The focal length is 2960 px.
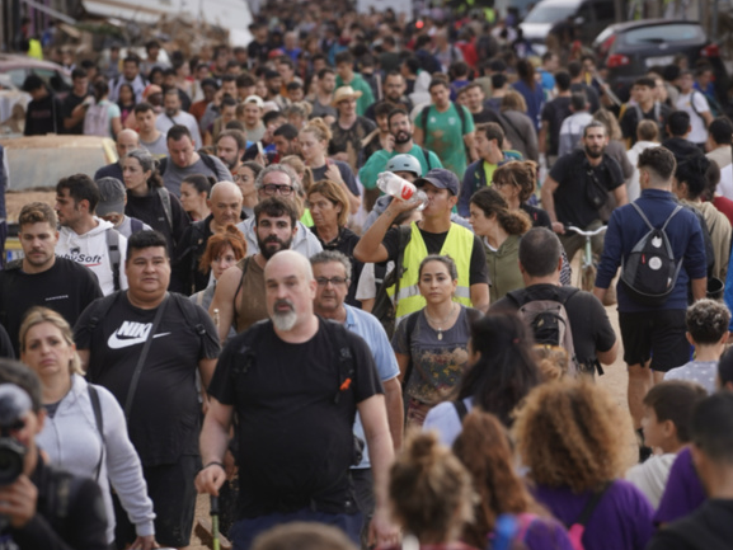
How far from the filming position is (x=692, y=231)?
18084mm

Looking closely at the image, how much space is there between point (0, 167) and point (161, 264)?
1301cm

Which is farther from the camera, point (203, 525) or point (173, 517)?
point (203, 525)

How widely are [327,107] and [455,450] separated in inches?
1055

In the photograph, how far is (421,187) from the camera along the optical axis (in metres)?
17.0

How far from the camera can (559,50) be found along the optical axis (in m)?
68.2

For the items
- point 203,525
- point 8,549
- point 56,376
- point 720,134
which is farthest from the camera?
point 720,134

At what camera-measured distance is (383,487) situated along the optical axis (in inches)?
327

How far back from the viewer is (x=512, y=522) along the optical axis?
827cm

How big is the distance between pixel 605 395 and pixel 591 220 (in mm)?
14989

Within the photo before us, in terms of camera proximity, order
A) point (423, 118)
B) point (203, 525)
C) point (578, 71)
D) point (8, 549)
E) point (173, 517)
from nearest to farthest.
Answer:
point (8, 549), point (173, 517), point (203, 525), point (423, 118), point (578, 71)

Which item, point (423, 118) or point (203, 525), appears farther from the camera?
point (423, 118)

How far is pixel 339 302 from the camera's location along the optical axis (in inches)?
558

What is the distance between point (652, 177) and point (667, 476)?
7.89 metres

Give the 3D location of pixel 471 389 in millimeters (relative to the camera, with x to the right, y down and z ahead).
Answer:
(389, 422, 10932)

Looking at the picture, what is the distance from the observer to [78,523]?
8793 mm

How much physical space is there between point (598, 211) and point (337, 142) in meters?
6.84

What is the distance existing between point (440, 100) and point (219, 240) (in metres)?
12.8

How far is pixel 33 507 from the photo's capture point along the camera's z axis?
8286mm

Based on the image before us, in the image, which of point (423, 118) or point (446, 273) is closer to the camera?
point (446, 273)

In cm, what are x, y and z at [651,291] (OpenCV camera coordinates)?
(172, 10, 1785)

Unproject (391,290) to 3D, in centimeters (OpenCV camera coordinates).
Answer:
(14, 9, 1672)

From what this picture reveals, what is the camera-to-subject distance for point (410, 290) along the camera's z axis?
54.0ft
